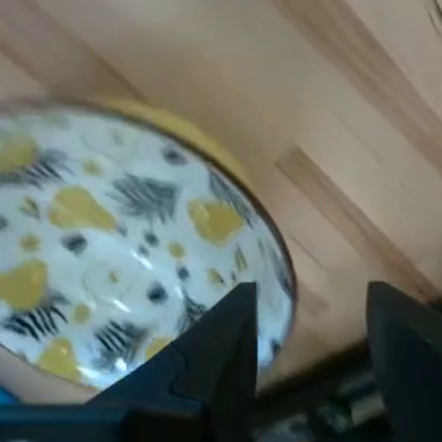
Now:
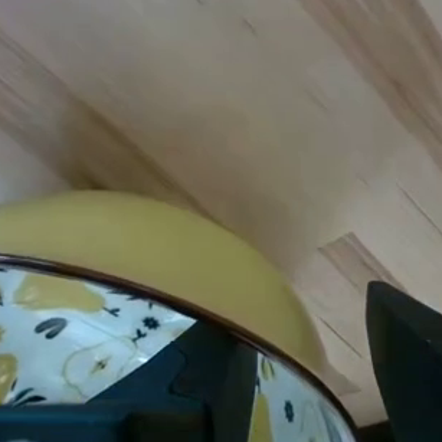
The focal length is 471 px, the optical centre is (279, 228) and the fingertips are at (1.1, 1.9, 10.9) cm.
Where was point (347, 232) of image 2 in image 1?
[295, 147]
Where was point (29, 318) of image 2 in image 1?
[58, 233]
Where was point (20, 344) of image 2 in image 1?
[51, 255]
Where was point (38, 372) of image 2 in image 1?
[63, 279]
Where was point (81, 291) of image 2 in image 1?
[97, 209]
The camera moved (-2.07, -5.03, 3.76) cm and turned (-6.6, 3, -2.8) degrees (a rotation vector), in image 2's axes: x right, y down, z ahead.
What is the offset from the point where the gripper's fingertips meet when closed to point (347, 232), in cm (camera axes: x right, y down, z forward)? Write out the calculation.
In image 1: (295, 147)
Lens distortion: small
Corrected for the turn = (295, 147) rotated by (6.6, -3, 2.8) degrees = (276, 90)
Shift in y = 90 - 232 = -142 px
Pixels from centre = 90 - 228 = -138 px
Depth = (focal length · move down - pixels from centre · move ahead) / shift = (471 · (-5.03) - (-138) · 3.76) / (-142) = (-2369.13 - (-518.88)) / (-142) = -1850.25 / (-142) = 13.0 cm
Right of the camera = (x - centre x) · depth / focal length = (347 - 279) · 13.0 / 471 = 1.9 cm
Down from the camera = (y - centre y) · depth / focal length = (232 - 228) · 13.0 / 471 = 0.1 cm
Offset = (right, down, depth) - fingertips = (1.9, 0.1, 13.0) - (1.1, 1.9, 10.9) = (0.8, -1.8, 2.1) cm
Between the fingers? no
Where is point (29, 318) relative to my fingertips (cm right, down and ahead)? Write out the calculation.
In image 1: (58, 233)
Lens distortion: small
Corrected for the turn = (58, 233) rotated by (6.6, -3, 2.8) degrees = (27, 166)
Shift in y = 166 - 318 = -152 px
Pixels from centre = 166 - 228 = -62 px
Depth = (focal length · move down - pixels from centre · move ahead) / shift = (471 · (-5.03) - (-62) · 3.76) / (-152) = (-2369.13 - (-233.12)) / (-152) = -2136.01 / (-152) = 14.1 cm
Right of the camera = (x - centre x) · depth / focal length = (29 - 279) · 14.1 / 471 = -7.5 cm
Down from the camera = (y - centre y) · depth / focal length = (318 - 228) · 14.1 / 471 = 2.7 cm
Offset = (right, down, depth) - fingertips = (-7.5, 2.7, 14.1) - (1.1, 1.9, 10.9) = (-8.6, 0.8, 3.2) cm
Between the fingers? no
